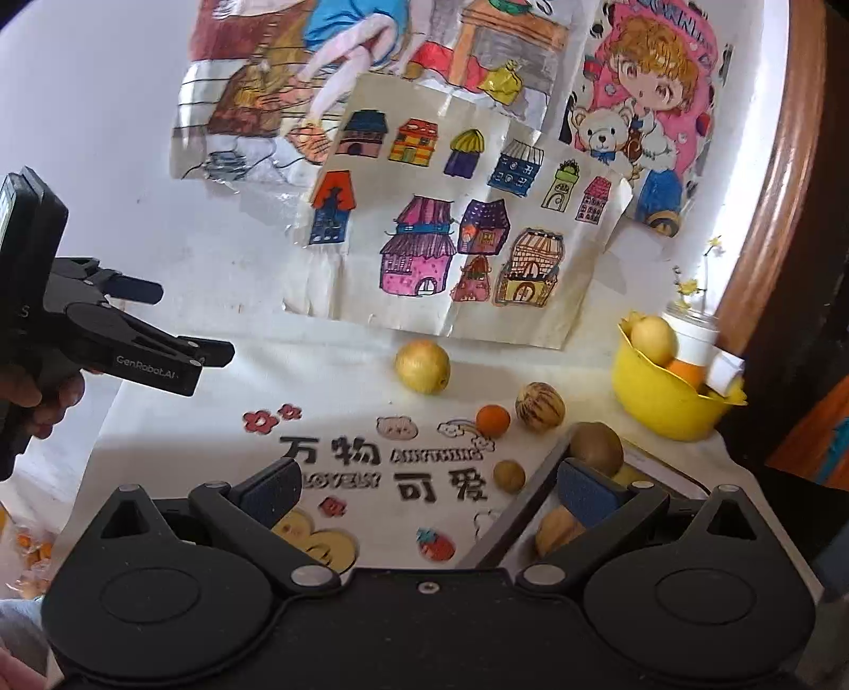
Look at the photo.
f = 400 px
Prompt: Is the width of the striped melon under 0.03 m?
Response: nope

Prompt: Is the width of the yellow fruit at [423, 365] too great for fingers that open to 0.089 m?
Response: nope

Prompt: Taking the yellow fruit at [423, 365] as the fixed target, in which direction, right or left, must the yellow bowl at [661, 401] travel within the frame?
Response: left

